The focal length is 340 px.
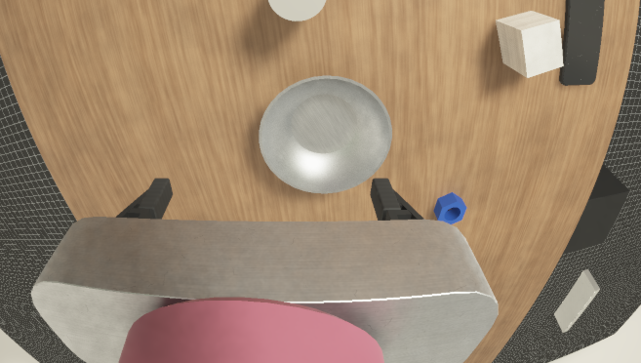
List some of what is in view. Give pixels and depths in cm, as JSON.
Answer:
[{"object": "bowl", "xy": [325, 134], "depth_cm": 37.6}, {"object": "nut", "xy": [453, 213], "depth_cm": 45.2}, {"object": "phone", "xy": [581, 29], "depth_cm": 29.7}, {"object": "block", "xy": [530, 43], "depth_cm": 27.1}]

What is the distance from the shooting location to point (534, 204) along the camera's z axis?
0.466 m

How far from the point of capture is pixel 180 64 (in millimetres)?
321

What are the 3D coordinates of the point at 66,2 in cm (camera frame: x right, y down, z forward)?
(-27.7, -19.8, 26.0)

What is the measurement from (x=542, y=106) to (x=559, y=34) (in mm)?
125

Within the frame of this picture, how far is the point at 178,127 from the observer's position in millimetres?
364

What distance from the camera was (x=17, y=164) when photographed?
4.572ft

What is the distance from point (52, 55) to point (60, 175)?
0.184 m

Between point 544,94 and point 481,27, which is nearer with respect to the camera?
point 481,27

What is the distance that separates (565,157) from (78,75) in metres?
0.668

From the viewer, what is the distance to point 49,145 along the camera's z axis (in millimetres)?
362

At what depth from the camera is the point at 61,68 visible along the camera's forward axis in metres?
0.304

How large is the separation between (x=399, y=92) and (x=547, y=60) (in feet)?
0.556

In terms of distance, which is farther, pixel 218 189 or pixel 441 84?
pixel 218 189

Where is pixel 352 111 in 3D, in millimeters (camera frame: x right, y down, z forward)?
(35, -76, 361)

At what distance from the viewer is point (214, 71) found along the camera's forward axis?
329mm

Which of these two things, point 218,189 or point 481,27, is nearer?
point 481,27

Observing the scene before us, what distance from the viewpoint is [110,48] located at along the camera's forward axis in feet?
0.985
